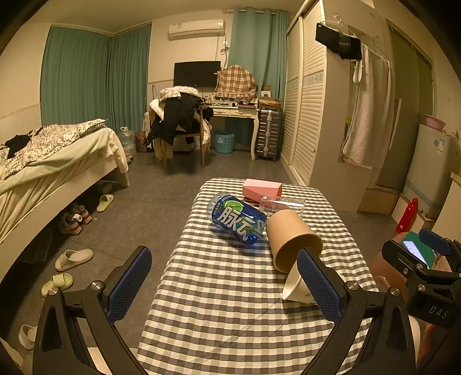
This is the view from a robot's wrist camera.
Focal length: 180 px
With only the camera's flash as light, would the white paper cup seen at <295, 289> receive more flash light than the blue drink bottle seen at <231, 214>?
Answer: Yes.
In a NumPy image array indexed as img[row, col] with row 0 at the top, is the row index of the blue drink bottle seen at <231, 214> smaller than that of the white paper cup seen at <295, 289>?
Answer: Yes.
